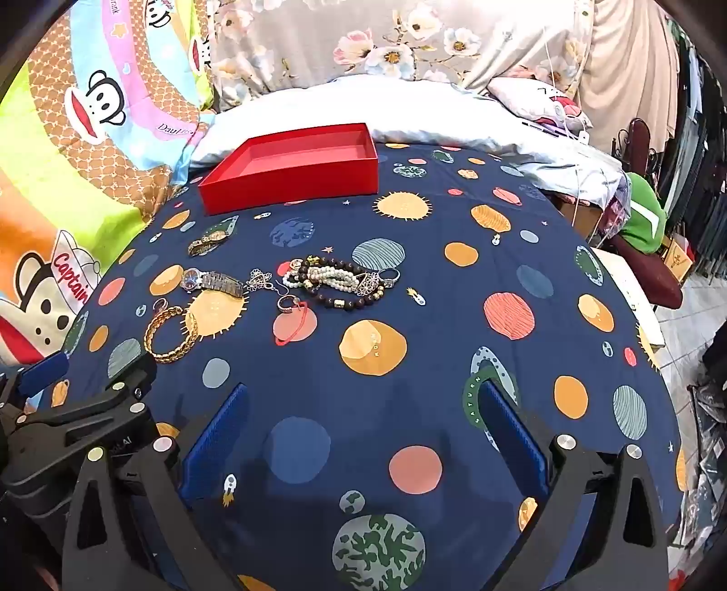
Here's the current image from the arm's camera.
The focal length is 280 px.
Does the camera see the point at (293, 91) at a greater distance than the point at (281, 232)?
yep
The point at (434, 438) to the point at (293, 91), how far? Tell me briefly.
Just about 51.2 inches.
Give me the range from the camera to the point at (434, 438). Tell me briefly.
It's roughly 6.0 inches from the lens.
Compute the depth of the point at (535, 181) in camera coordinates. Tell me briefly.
Depth: 20.2 inches.
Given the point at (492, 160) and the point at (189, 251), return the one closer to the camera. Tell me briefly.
The point at (189, 251) is nearer the lens.
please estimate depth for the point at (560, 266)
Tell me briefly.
Looks like 9.8 inches.
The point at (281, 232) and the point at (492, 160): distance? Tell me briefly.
About 17.3 inches, straight-line.
